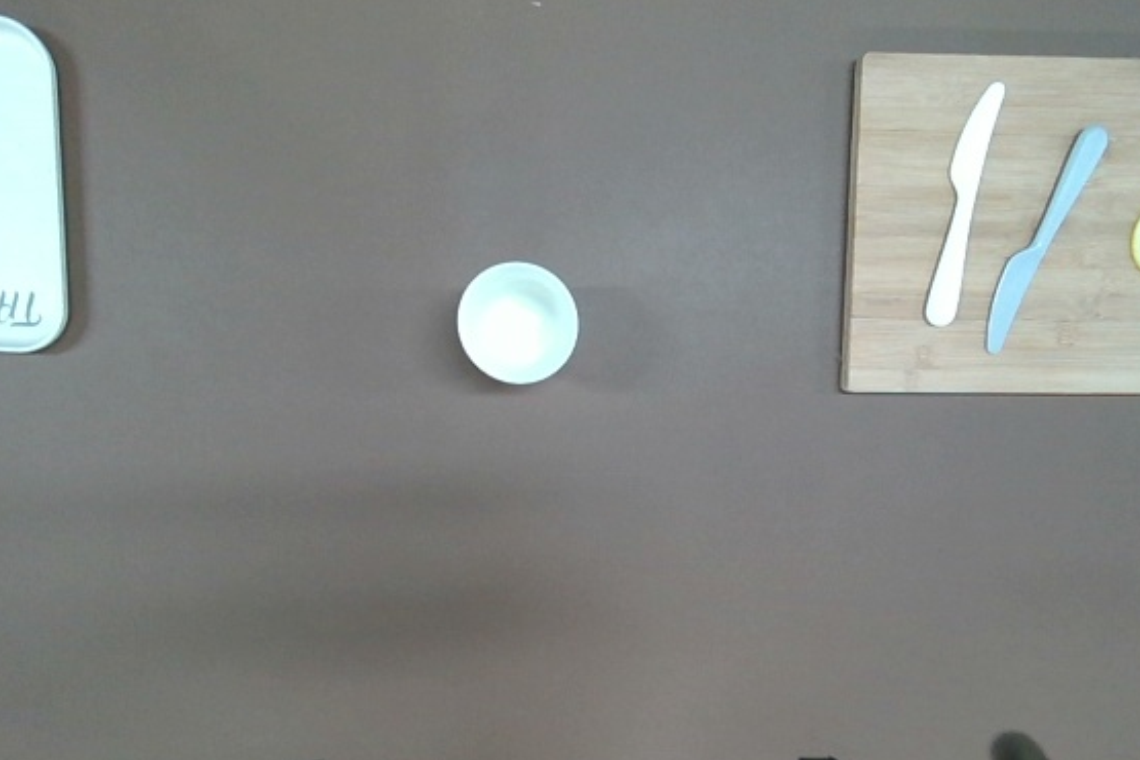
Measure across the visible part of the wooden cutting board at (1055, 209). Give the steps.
True size ≈ 23.8 cm
Opposite edges: (1054, 390), (1056, 57)
Size in pixels = sqrt((1056 - 1054)^2 + (390 - 57)^2) = 333 px
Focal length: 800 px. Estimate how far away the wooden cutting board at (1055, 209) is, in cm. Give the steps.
Depth = focal length * true size / size in pixels = 800 * 23.8 / 333 = 57.2 cm
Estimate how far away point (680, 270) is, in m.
0.585
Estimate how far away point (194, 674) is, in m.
0.612
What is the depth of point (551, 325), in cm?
53.1
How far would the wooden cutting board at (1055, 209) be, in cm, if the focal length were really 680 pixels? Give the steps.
Depth = focal length * true size / size in pixels = 680 * 23.8 / 333 = 48.6 cm
